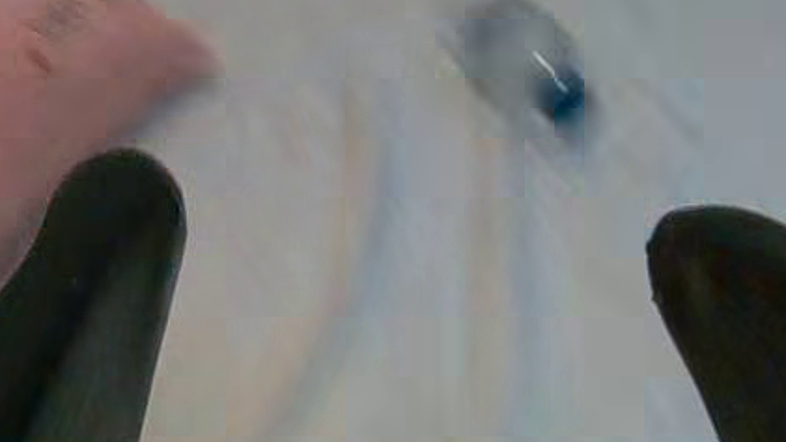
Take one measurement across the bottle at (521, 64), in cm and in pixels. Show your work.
Physical size ~ 6.9 cm
Edges: (484, 96), (562, 30)
Size in the image = sqrt((562 - 484)**2 + (96 - 30)**2) = 102 px
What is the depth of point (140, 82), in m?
0.486
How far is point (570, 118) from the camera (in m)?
0.443
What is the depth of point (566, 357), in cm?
32.8
